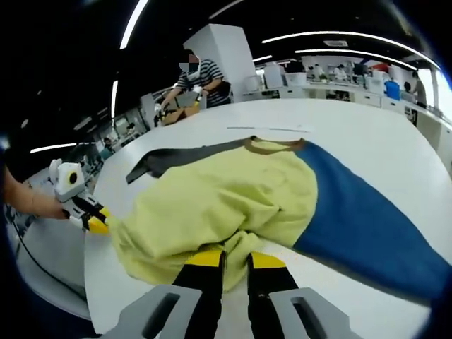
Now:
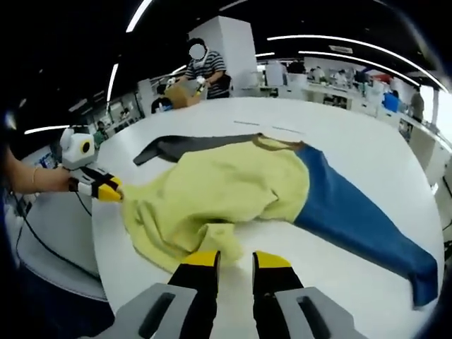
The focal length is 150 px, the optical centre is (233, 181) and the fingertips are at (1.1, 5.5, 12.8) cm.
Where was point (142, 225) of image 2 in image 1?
[130, 249]
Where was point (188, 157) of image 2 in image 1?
[171, 172]
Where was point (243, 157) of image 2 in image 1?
[233, 165]
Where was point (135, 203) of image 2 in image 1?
[122, 228]
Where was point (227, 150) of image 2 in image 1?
[216, 160]
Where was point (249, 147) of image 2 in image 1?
[241, 153]
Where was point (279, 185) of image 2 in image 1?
[278, 193]
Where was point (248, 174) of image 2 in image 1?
[240, 185]
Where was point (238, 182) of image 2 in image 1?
[229, 195]
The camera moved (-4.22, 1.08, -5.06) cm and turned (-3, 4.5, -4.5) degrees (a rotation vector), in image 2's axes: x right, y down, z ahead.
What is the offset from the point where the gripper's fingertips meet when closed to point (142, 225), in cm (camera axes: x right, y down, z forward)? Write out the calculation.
Match in image 1: (130, 249)
Lens distortion: too large to triangulate
Depth by eye ≈ 19.7 cm
Right of the camera ≈ -14.3 cm
Down from the camera ≈ 6.9 cm
From the fingertips = (right, down, depth) − fingertips = (-14.3, 6.9, 19.7) − (1.1, 5.5, 12.8) = (-15.4, 1.4, 6.9) cm
Would the fingertips close on that exact spot? no
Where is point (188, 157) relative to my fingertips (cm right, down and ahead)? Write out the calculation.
Match in image 1: (171, 172)
Lens distortion: small
With the camera's turn undone = (171, 172) rotated by (3, -4.5, 4.5) degrees = (158, 158)
Disparity in x = 158 − 188 = -30 px
Pixels from centre = 158 − 233 = -75 px
Depth = (focal length × move right − pixels from centre × move ahead) ÷ disparity = (150 × (-4.22) − (-75) × (-5.06)) ÷ (-30) = (-633 − 379.5) ÷ (-30) = -1012.5 ÷ (-30) = 33.8 cm
Right of the camera ≈ -10.6 cm
Down from the camera ≈ -5.6 cm
From the fingertips = (right, down, depth) − fingertips = (-10.6, -5.6, 33.8) − (1.1, 5.5, 12.8) = (-11.7, -11.1, 21.0) cm
Would the fingertips close on that exact spot? no
